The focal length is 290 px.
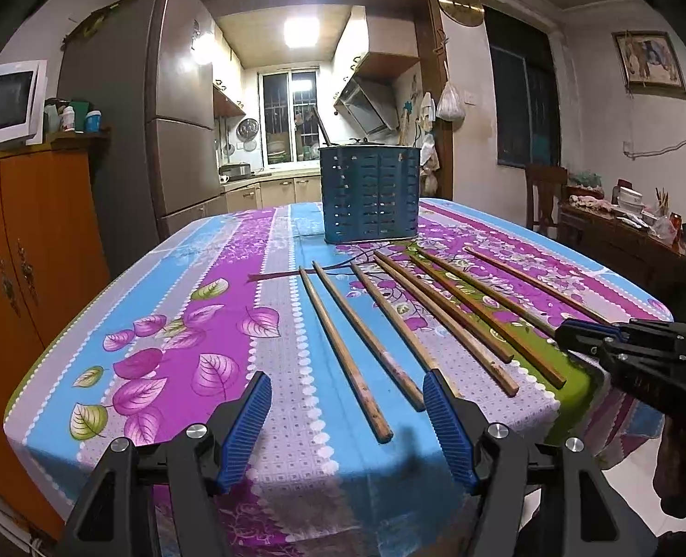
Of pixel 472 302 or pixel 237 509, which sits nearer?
pixel 237 509

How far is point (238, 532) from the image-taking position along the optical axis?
0.10 meters

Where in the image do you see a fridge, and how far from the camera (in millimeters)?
[180,122], 849 millimeters

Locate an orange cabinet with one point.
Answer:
(28,270)

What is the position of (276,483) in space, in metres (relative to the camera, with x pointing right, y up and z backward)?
(-0.030, -0.091, -0.101)

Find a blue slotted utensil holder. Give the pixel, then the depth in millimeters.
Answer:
(370,194), 391 millimeters

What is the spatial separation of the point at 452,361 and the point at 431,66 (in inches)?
76.78

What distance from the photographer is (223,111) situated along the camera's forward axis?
2.67 metres

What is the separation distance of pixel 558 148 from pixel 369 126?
1.84 m

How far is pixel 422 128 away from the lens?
5.375 ft

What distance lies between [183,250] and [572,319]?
0.56 meters

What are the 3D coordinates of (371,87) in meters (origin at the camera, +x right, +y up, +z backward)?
(0.243, 1.686, -2.093)

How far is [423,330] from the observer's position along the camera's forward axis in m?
0.21

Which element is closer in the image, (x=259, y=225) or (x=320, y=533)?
(x=320, y=533)

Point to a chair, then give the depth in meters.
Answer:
[544,194], 1.663 meters

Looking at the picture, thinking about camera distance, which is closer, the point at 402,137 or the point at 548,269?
the point at 548,269

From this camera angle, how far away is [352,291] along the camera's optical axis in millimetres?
274

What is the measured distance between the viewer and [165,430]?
4.82 inches

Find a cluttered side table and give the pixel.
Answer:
(625, 219)

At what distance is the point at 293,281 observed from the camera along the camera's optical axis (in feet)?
0.99

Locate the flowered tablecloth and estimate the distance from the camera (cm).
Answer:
[194, 303], 26.6 cm

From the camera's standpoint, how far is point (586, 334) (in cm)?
14.5

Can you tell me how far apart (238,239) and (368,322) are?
0.35m
